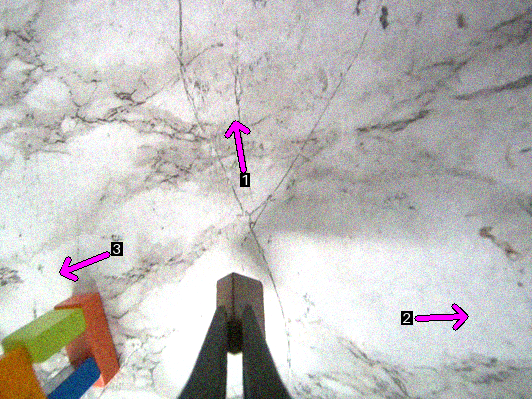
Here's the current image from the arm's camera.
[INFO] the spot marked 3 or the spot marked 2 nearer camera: spot marked 2
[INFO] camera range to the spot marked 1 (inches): 5.0
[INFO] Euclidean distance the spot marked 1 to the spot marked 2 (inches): 5.8
